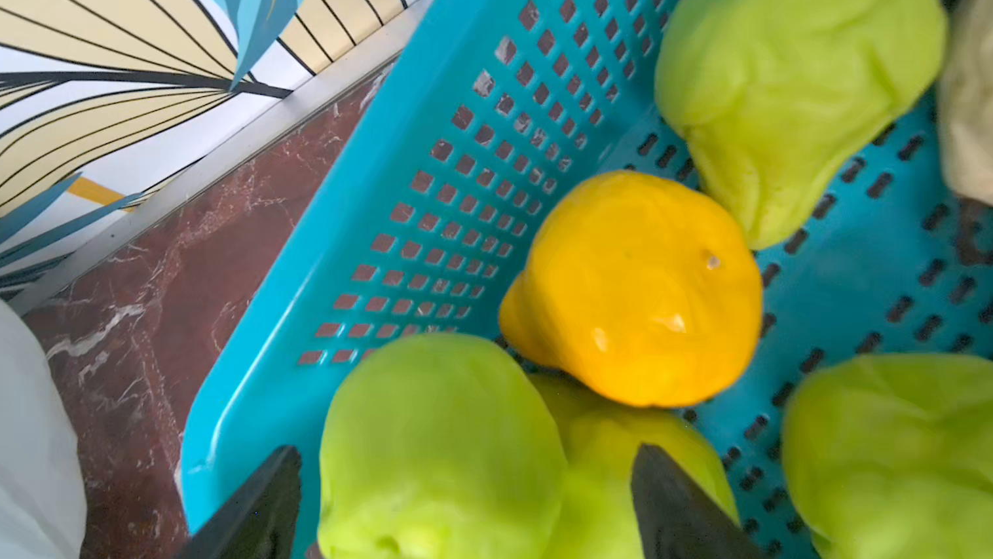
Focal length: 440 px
Rotating the picture 90 degrees counterclockwise, which would sit farther left, the green pear at (437, 476) or the orange pear at (635, 292)? -> the orange pear
Of the green pear at (437, 476) and the orange pear at (635, 292), how many sit further right in the photo than the orange pear at (635, 292): none or one? -> none
Seen from the camera, does reaching the green pear at (437, 476) from its left put the hand between the orange pear at (635, 292) and the green pear at (437, 476)? -> no
